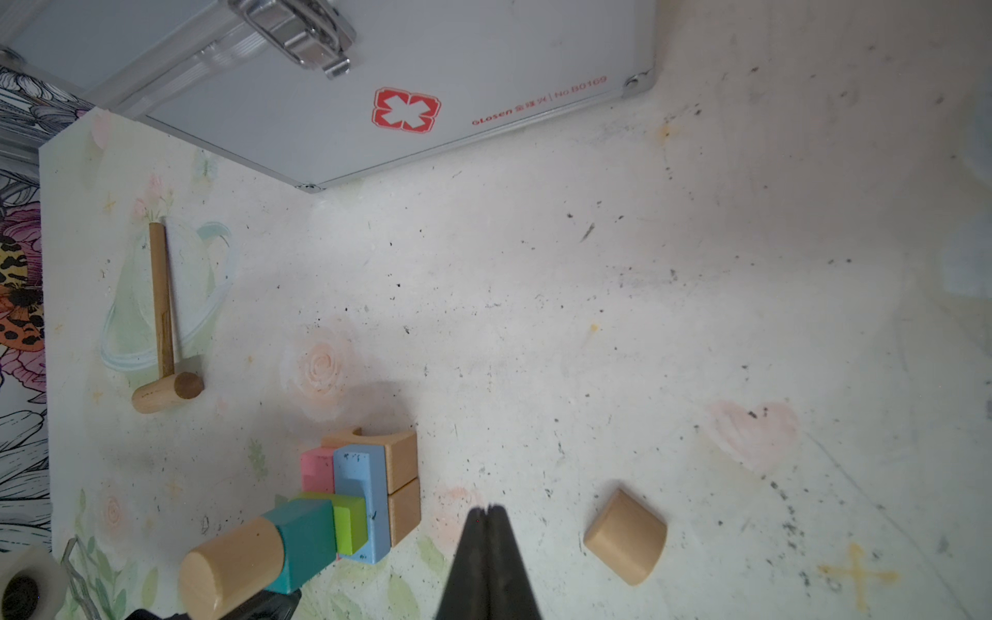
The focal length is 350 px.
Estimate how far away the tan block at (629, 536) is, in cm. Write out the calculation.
Actual size ≈ 3.3 cm
Opposite edges: (607, 565), (649, 511)
Size in pixels = √((649 - 607)² + (565 - 511)²) = 68 px
Distance from the camera = focal length × actual size / size in pixels = 350 × 3.3 / 68 = 17.0 cm
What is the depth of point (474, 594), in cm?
6.5
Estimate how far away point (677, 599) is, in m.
0.179
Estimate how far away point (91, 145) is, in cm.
43.5
